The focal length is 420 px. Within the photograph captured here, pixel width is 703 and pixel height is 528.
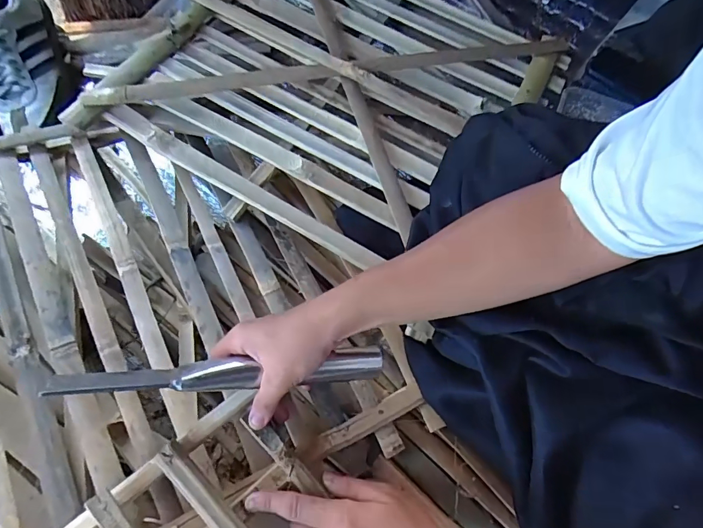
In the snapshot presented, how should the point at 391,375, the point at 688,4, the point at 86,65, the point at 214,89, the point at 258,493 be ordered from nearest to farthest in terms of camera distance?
the point at 258,493 → the point at 391,375 → the point at 214,89 → the point at 86,65 → the point at 688,4

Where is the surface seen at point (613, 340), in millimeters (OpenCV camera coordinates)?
(214, 63, 345)

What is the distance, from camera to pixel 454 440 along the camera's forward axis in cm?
42.0

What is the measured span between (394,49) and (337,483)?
1.878ft

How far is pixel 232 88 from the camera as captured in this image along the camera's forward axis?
541 millimetres

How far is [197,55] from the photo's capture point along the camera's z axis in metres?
0.563

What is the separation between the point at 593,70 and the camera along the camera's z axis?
0.659m

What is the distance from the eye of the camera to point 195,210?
496 millimetres

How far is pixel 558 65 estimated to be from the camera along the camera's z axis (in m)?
0.625

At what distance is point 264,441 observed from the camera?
0.358m

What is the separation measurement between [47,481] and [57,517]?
3.2 centimetres

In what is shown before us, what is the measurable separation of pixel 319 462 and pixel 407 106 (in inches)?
17.21

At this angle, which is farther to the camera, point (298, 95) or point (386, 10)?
point (386, 10)

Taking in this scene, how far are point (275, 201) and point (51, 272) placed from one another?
0.238 m

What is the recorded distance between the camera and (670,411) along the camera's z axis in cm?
35.5

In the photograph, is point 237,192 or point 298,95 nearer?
point 237,192

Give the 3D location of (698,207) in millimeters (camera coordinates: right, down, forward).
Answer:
(206, -34, 251)

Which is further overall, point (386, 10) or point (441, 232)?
point (386, 10)

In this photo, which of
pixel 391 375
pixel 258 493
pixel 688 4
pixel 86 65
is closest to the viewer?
pixel 258 493

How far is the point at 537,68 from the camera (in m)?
0.610

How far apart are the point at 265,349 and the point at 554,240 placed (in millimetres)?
245

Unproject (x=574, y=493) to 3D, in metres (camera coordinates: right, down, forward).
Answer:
(0.182, 0.188, 0.345)

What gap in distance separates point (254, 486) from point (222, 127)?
39.8 cm
